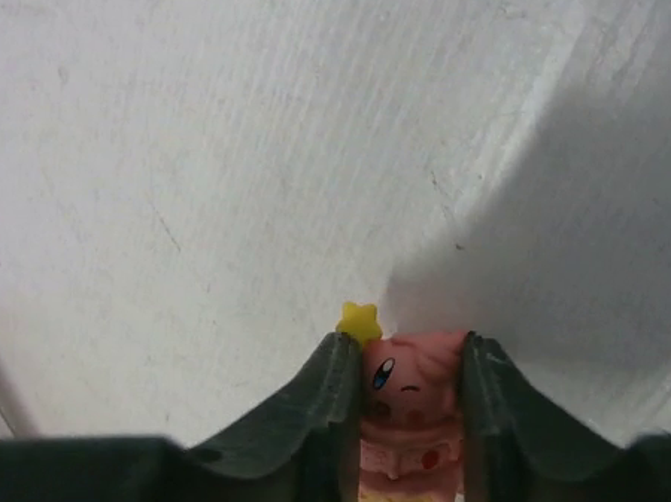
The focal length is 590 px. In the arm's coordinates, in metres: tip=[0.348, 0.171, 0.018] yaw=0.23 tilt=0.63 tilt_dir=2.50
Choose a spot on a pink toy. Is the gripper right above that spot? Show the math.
Pink toy: at (410, 475)
Going straight down, the gripper lands at: (429, 298)
Offset right in the picture ≈ 0.013 m, after correcting for the viewing angle (in raw pixels, the point is left of the landing spot)
Offset up in the picture ≈ -0.025 m
Picture right, in the arm's axes = (cos(yaw), sin(yaw)) = (cos(0.23), sin(0.23)) = (0.974, 0.228)
Picture up, in the arm's axes = (-sin(yaw), cos(yaw)) = (-0.228, 0.974)
Move = offset right × picture right + offset up × picture up = 0.013 × (0.974, 0.228) + (-0.025) × (-0.228, 0.974) = (0.018, -0.021) m
Goal = tip + move = (0.348, 0.171) + (0.018, -0.021) = (0.366, 0.150) m
Length of the move = √(0.018² + (-0.021)²) = 0.028 m
Lined up (within 0.02 m)? 0.028 ≥ 0.02, so no
